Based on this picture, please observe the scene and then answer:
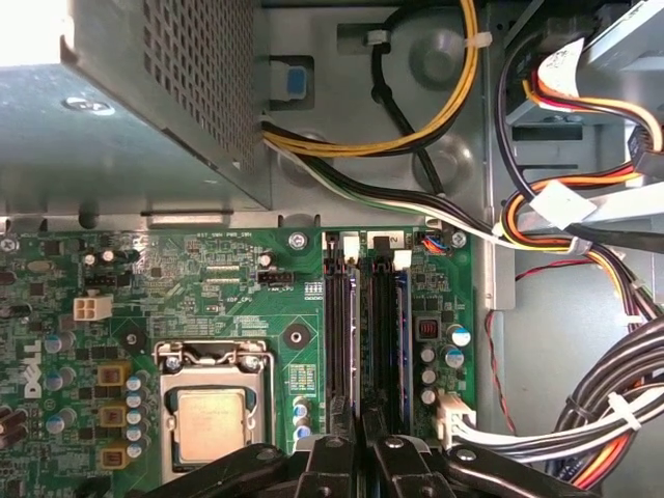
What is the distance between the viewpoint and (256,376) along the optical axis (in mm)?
181

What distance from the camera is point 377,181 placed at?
0.195 metres

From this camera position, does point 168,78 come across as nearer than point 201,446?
Yes

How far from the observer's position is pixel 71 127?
0.222ft

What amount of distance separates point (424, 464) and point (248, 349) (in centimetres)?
11.0

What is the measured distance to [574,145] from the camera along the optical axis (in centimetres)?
19.1

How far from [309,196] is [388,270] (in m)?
0.054

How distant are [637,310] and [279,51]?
0.187m

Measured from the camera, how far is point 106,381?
0.178 m

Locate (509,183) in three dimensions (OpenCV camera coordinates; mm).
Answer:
(83, -33, 190)

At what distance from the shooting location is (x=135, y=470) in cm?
18.5

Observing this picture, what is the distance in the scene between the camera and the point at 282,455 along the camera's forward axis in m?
0.099

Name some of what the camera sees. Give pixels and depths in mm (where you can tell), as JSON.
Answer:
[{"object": "bundled cables", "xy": [580, 239]}, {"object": "processor", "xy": [214, 424], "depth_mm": 180}]

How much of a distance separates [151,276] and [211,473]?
0.119 m

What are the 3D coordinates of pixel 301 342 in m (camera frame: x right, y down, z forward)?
(-0.013, 0.040, 0.185)

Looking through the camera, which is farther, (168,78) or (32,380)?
(32,380)

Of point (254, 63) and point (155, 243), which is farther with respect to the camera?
point (155, 243)

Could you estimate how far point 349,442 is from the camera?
107mm
